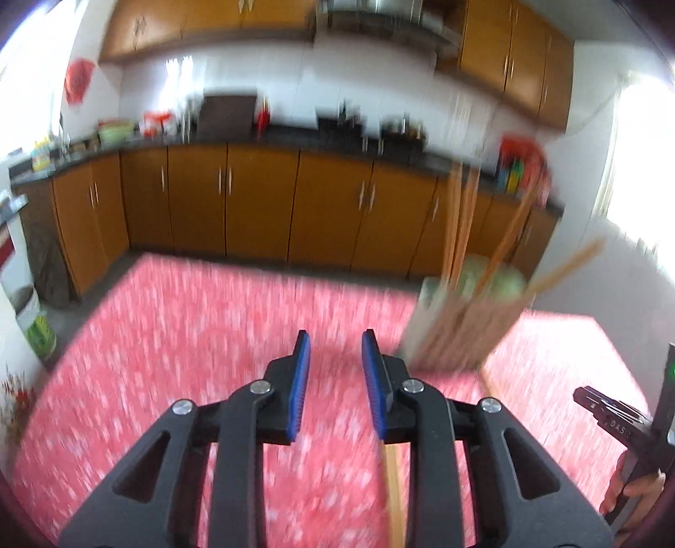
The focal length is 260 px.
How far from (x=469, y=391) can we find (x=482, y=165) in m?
2.049

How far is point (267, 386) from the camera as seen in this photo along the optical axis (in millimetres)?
76

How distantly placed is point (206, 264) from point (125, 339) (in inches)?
51.89

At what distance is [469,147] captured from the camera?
1657mm

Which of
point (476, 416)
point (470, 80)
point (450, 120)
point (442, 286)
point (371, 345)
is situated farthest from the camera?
point (450, 120)

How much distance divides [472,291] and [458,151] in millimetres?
1922

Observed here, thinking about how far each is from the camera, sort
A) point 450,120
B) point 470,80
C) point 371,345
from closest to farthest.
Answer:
point 371,345 < point 470,80 < point 450,120

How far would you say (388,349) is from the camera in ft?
1.111

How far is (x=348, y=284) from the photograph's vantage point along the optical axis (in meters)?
1.498

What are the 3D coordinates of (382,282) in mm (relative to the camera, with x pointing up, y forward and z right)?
(-42, 1587, 286)

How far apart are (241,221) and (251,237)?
11.1 cm

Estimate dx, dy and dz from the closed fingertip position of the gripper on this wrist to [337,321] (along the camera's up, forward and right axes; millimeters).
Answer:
(-32, 238, 2)

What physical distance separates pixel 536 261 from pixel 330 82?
2010mm

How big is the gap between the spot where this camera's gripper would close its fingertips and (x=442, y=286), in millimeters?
146

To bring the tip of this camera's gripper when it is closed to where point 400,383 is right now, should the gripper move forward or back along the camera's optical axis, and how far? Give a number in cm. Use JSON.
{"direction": "back", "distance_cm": 5.1}

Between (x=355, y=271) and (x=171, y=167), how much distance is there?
124.0 centimetres

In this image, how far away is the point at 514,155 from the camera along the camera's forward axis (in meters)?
1.520

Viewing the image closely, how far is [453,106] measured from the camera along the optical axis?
1484 mm

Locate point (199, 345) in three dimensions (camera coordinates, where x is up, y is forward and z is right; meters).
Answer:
(-0.087, 0.280, -0.169)

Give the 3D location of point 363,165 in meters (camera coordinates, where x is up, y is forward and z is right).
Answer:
(0.548, 1.214, 0.132)

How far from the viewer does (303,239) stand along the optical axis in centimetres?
141.7

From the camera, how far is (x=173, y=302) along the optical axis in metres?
0.326

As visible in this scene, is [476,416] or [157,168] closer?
[476,416]

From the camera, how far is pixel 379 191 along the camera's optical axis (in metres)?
1.293

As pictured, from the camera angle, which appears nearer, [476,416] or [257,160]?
[476,416]

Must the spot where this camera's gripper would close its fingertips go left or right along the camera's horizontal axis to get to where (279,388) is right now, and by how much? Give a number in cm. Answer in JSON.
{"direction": "left", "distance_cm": 1.9}
